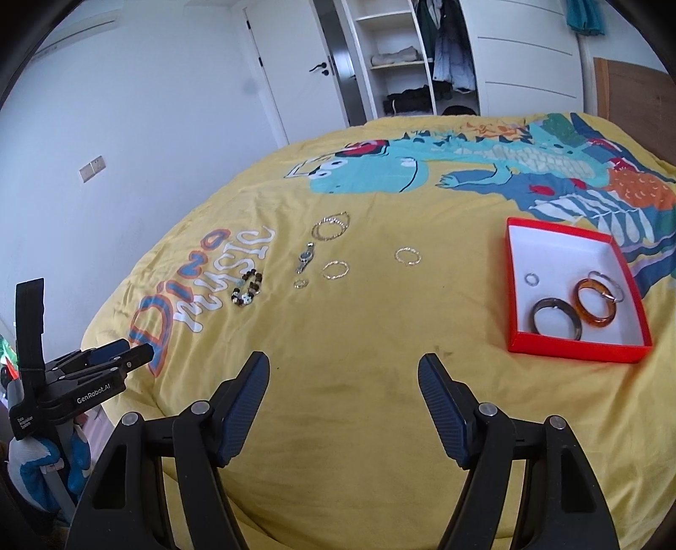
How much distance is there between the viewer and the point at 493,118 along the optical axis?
863 millimetres

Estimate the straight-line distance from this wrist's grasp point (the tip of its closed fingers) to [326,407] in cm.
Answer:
13.6

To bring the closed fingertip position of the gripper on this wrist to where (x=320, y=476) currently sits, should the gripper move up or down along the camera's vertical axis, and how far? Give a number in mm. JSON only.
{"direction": "down", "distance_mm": 131}

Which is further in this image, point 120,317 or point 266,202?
point 266,202

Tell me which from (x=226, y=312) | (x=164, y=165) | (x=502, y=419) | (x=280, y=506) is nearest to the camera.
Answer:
(x=502, y=419)

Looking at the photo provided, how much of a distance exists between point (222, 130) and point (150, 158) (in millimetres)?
693

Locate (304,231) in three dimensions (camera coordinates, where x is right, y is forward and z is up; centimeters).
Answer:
(-7.6, 49.5, 11.1)

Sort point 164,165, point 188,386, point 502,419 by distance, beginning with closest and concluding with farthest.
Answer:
1. point 502,419
2. point 188,386
3. point 164,165

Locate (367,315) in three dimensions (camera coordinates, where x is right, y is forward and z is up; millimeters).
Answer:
(29, 313, -32)

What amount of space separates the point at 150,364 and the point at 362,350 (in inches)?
13.29

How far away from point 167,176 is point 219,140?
572 millimetres

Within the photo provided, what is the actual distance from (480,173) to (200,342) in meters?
0.647

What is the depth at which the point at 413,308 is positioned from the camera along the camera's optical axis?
0.303 metres

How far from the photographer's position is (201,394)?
0.890 feet

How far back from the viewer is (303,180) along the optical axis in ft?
2.306

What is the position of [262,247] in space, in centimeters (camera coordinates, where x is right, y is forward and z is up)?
(-16.1, 49.1, 8.2)

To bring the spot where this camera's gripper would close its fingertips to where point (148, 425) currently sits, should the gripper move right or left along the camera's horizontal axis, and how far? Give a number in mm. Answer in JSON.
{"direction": "left", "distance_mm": 67}

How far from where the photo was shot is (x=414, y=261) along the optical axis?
36.2cm

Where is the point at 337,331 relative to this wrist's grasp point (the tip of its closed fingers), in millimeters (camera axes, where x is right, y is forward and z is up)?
(-9, 177, -14)

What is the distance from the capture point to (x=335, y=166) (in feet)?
2.392

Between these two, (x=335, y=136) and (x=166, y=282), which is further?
(x=335, y=136)

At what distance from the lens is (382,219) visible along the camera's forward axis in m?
0.451

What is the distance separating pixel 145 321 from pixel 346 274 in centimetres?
41.1

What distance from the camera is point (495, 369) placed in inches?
8.59

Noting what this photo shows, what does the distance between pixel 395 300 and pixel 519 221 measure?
22.6 cm

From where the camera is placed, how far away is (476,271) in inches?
12.39
